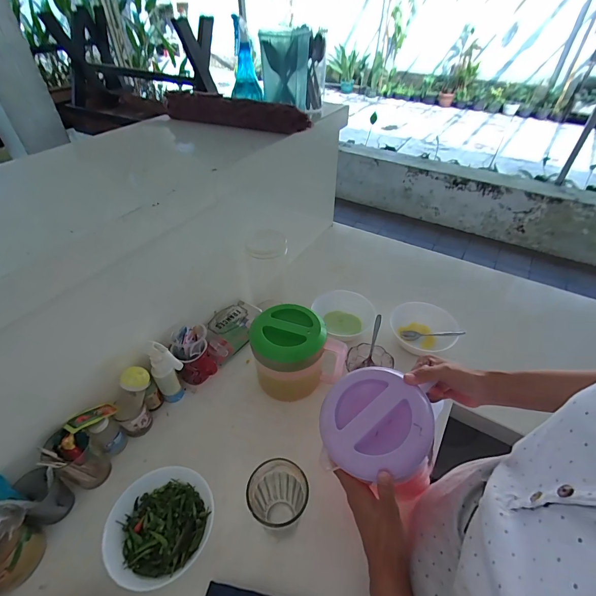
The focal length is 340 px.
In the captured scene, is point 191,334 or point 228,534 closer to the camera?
point 228,534

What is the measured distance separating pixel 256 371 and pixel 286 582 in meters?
0.340

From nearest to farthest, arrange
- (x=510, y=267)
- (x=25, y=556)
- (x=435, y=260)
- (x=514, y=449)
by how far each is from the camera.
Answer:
(x=514, y=449) → (x=25, y=556) → (x=435, y=260) → (x=510, y=267)

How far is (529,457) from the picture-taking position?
286mm

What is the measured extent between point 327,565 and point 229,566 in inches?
5.31

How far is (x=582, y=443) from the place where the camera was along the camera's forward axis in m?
0.234

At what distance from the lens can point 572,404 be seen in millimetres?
261

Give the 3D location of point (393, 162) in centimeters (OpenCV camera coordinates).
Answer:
(70.5, -100.3, 248.4)

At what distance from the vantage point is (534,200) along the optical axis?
2086mm

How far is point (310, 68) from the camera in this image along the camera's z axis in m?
0.785

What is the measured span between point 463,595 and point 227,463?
0.389 metres

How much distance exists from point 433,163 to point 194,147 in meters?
2.107

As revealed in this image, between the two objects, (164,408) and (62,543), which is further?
(164,408)

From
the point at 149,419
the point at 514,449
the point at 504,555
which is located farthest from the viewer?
the point at 149,419

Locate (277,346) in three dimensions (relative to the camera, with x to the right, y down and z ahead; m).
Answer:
(-0.034, 0.083, 0.571)

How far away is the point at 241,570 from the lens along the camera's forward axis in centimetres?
45.9

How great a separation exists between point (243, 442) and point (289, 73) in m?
0.757

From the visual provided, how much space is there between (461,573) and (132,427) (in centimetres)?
52.1

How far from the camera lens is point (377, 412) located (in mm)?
382

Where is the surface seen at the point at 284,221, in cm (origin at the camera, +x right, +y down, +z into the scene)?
(-4.6, -25.2, 109.9)

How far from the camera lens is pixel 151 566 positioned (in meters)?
0.448

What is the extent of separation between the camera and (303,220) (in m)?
1.110

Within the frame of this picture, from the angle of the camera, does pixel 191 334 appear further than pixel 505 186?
No
